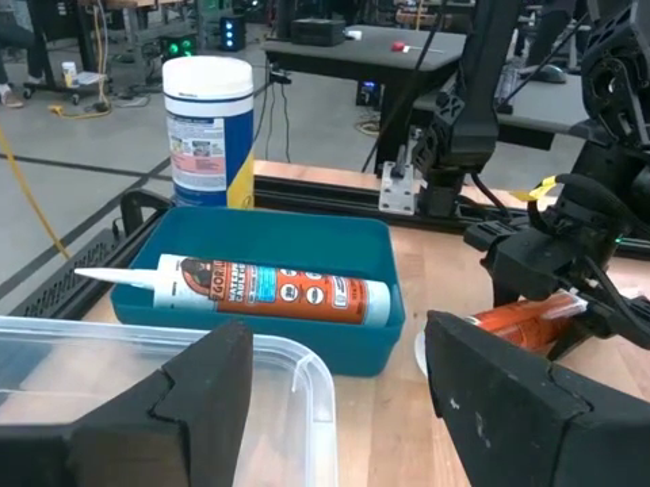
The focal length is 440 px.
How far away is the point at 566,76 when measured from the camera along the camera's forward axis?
50.45 inches

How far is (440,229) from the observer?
2.067ft

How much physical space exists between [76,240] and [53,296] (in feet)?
6.030

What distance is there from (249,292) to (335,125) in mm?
3422

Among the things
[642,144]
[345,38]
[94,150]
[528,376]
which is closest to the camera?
[528,376]

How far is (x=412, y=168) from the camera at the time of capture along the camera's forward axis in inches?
30.09

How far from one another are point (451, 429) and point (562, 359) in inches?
16.02

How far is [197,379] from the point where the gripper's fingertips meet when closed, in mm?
47

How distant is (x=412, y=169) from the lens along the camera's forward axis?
75.8 centimetres

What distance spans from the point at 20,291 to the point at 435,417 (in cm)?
187.5

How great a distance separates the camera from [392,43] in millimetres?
1161

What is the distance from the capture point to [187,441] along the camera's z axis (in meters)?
0.059

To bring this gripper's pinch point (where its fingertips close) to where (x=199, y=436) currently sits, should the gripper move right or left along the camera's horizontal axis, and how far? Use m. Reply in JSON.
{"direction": "left", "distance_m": 0.021}

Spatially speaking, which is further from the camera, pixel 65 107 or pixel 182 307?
pixel 65 107

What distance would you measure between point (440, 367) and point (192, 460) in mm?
56

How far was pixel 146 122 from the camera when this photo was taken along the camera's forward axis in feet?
11.537

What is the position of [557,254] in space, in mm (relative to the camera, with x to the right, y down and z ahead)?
(185, 9, 362)

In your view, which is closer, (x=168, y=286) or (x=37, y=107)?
(x=168, y=286)

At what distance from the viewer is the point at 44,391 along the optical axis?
22.6 centimetres

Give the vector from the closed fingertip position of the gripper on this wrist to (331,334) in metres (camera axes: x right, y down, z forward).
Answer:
(0.002, 0.055, 0.252)

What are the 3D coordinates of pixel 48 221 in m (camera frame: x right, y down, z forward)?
(-1.432, -0.116, 2.161)

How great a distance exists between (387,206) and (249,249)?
0.777 feet

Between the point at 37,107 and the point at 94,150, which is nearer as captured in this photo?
the point at 94,150

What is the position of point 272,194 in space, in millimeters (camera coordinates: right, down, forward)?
(-80, -75, 665)

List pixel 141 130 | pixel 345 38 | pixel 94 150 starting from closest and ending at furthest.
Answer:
pixel 345 38 < pixel 94 150 < pixel 141 130

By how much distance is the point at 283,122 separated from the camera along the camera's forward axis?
11.768 feet

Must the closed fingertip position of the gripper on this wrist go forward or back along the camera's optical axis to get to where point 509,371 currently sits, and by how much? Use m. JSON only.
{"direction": "back", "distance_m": 0.037}
